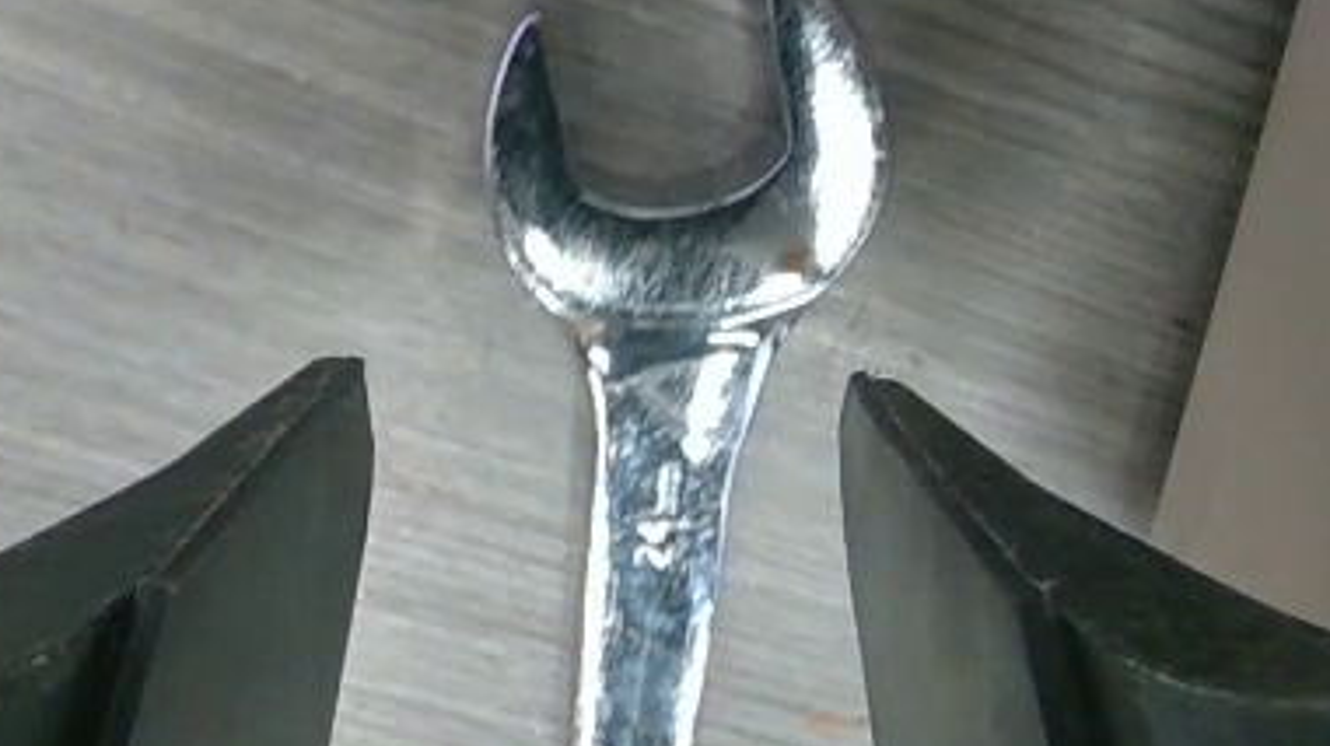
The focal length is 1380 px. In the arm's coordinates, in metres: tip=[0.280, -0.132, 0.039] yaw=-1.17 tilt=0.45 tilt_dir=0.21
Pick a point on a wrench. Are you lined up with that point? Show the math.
Wrench: pixel (677, 302)
Spot straight below the gripper: (584, 294)
Error right in the picture ≈ 0.012 m
Error up in the picture ≈ -0.001 m
Picture right, in the arm's axes = (cos(yaw), sin(yaw)) = (cos(-1.17), sin(-1.17)) = (0.390, -0.921)
Picture up, in the arm's axes = (-sin(yaw), cos(yaw)) = (0.921, 0.390)
Move = error right * picture right + error up * picture up = 0.012 * (0.390, -0.921) + (-0.001) * (0.921, 0.390) = (0.004, -0.011) m
New position = tip + move = (0.280, -0.132) + (0.004, -0.011) = (0.284, -0.143) m
Length of the move = sqrt(0.004^2 + (-0.011)^2) = 0.012 m
Lined up (within 0.02 m)? 0.012 < 0.02, so yes
